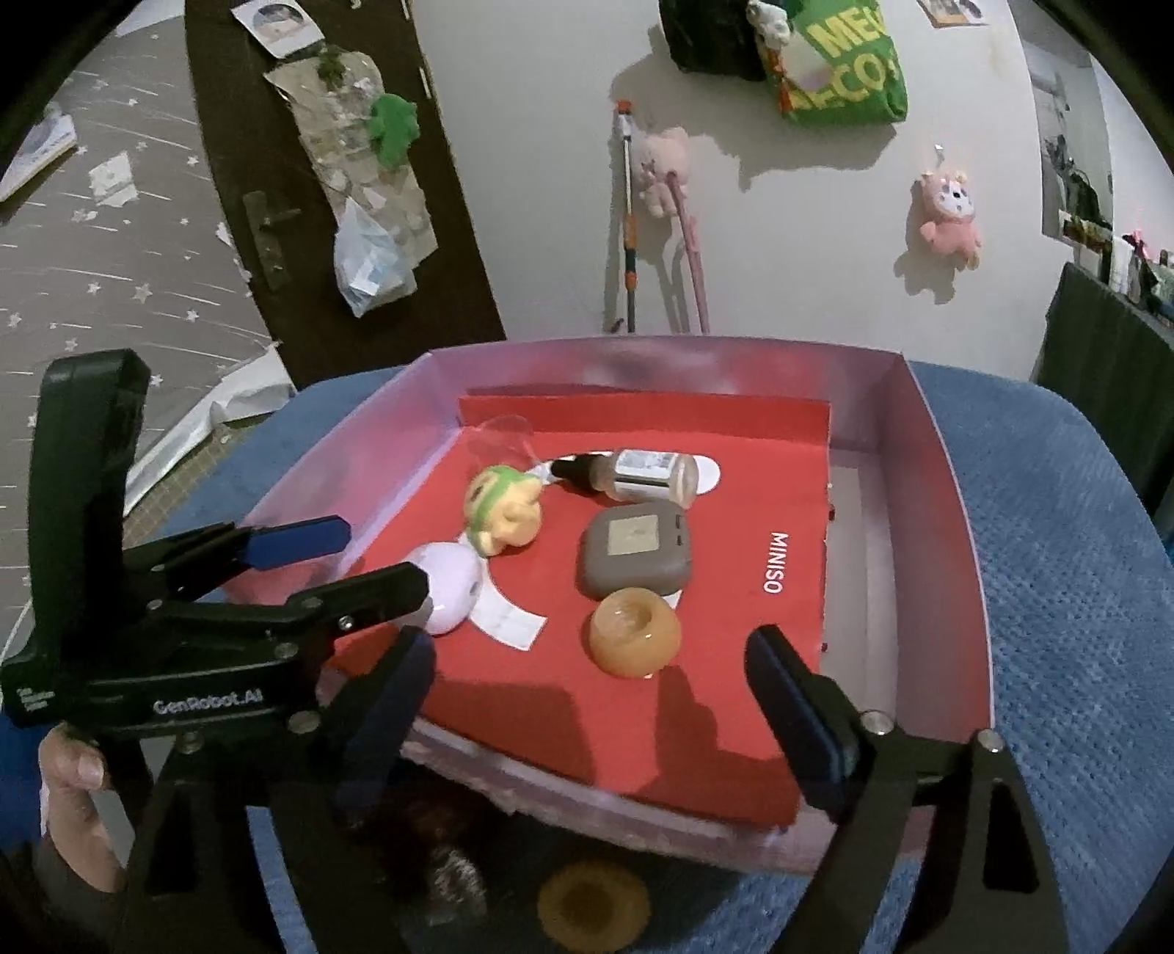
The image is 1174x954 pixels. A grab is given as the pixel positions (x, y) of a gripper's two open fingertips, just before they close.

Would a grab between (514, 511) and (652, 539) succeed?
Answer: No

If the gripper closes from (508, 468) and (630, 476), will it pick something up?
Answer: No

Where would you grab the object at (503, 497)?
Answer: [[453, 548], [566, 498]]

